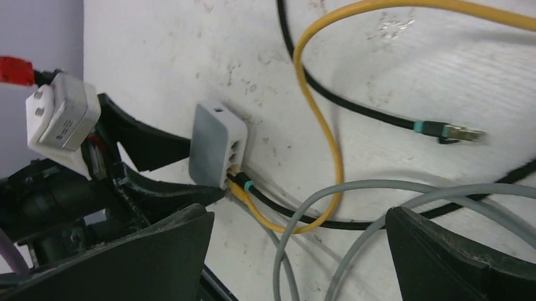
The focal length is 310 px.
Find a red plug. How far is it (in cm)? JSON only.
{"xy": [16, 68], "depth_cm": 21.7}
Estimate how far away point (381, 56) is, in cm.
23.8
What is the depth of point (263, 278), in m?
0.365
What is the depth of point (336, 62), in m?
0.263
